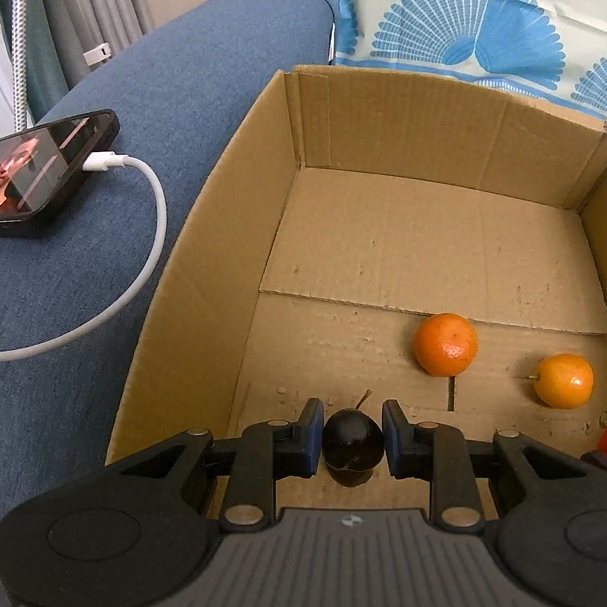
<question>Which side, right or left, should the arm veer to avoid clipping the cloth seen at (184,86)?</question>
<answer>Right</answer>
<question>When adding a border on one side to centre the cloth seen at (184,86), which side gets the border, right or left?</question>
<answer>Left</answer>
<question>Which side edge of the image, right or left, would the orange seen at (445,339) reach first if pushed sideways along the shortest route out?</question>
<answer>Right</answer>
